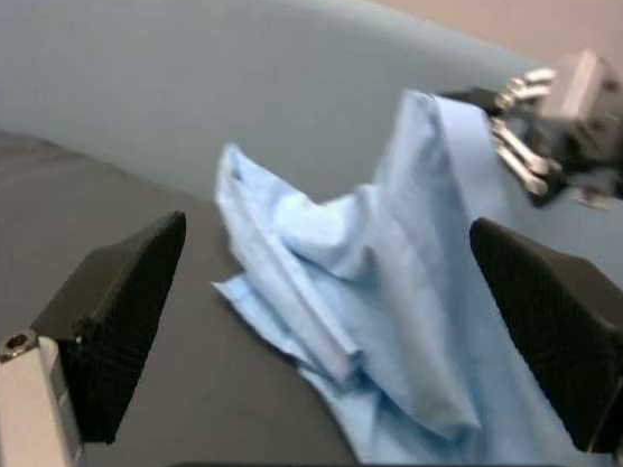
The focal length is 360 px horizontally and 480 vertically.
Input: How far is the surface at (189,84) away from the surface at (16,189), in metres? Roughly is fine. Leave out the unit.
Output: 0.35
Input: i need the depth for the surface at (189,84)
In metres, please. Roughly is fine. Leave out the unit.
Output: 0.75
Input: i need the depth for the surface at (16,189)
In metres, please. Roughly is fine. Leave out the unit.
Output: 0.61
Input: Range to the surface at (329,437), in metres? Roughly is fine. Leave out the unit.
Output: 0.42
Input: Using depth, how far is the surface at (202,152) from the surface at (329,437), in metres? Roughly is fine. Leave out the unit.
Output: 0.55
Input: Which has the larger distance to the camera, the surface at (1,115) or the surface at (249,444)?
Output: surface at (1,115)
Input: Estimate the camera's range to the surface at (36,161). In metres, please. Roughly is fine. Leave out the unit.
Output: 0.70
